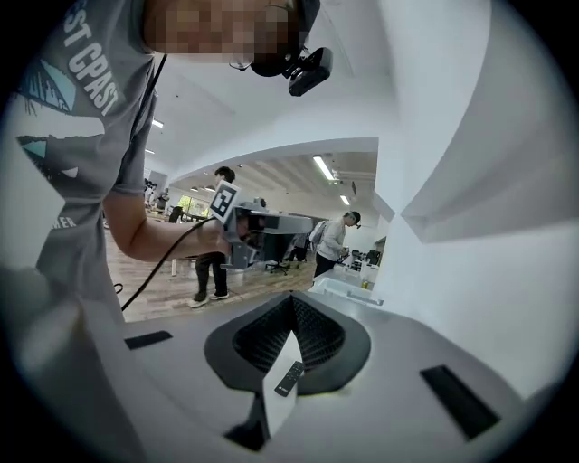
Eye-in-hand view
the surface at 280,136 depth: 147.1 centimetres
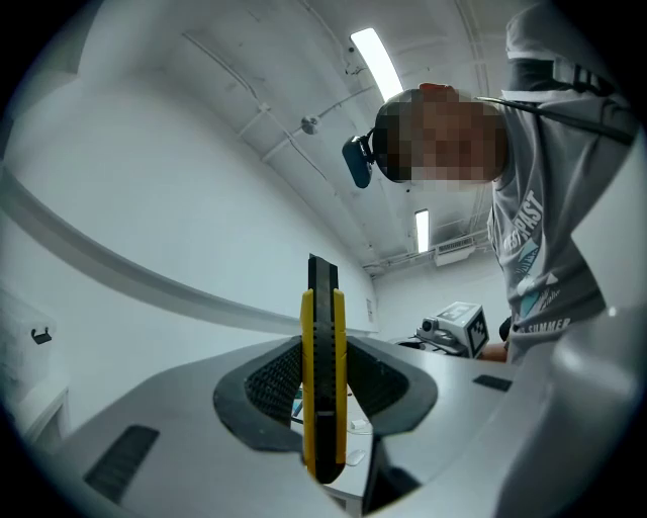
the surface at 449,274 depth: 327.1 centimetres
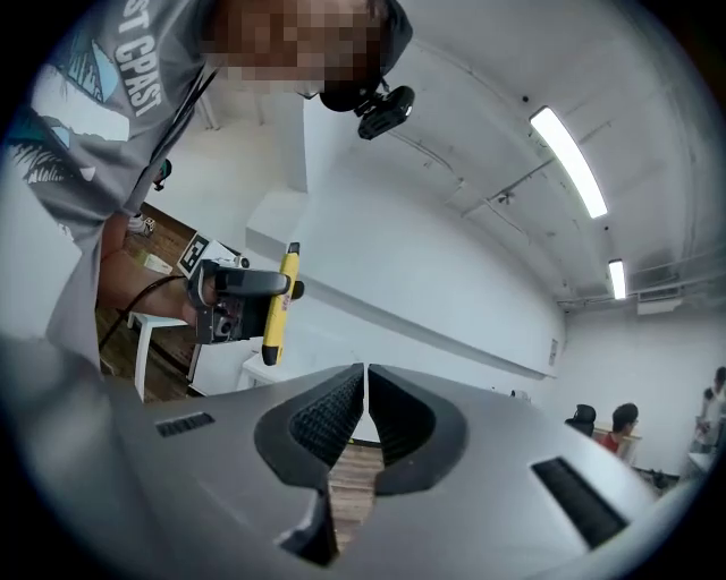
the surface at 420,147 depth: 147.6 centimetres
